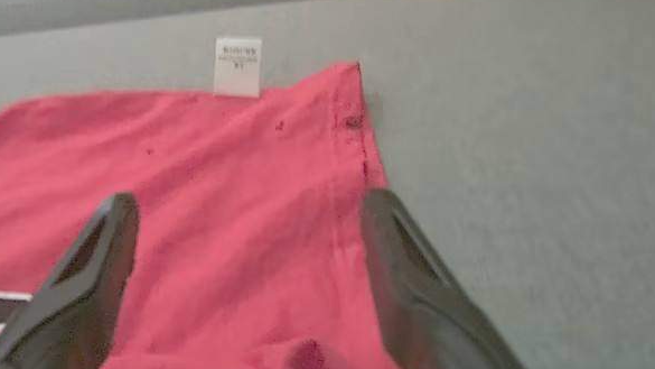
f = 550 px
- Calculate the distance from the jersey at pixel [26, 164] to the point at [149, 354].
[a] 7.5 cm
[b] 26.8 cm
[c] 14.2 cm
- c
- Which of the two, the jersey at pixel [26, 164] or the point at [417, 333], is further from the camera?
[a] the jersey at pixel [26, 164]
[b] the point at [417, 333]
- a
- I need the actual distance from the point at [417, 333] to the point at [462, 195], not the on-screen one.
[a] 18.6 cm
[b] 36.8 cm
- a
- What's the distance from my viewpoint to the point at [100, 306]?
[a] 13.9 cm
[b] 8.1 cm
[c] 24.0 cm
- b
- What's the depth of the point at [89, 6] in this frame?
[a] 19.1 cm
[b] 57.5 cm
[c] 39.8 cm
[d] 27.6 cm
- b
